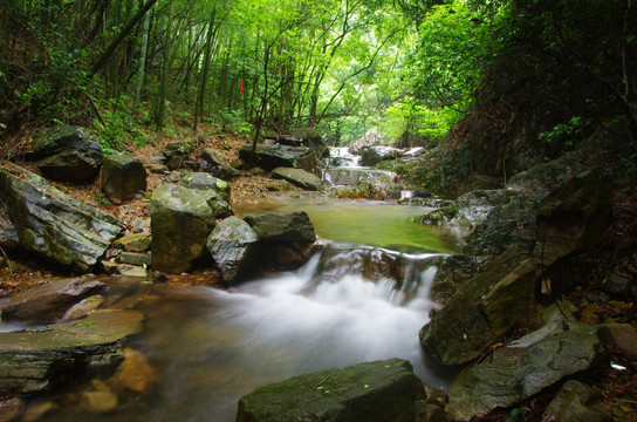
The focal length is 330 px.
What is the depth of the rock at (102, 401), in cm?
258.6
